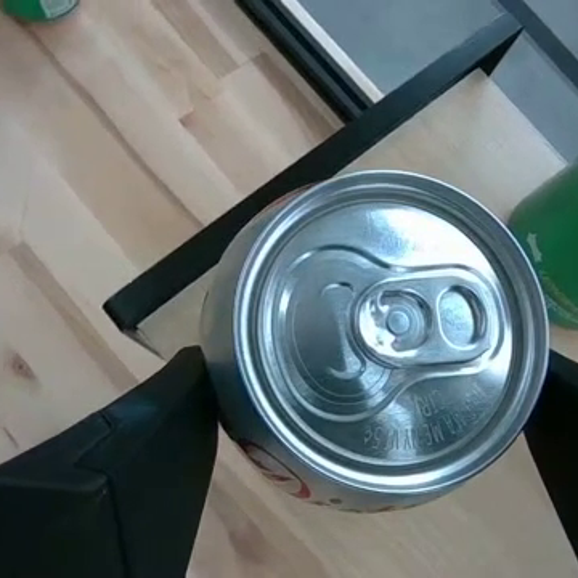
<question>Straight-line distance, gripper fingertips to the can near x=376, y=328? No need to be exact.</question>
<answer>1 inch.</answer>
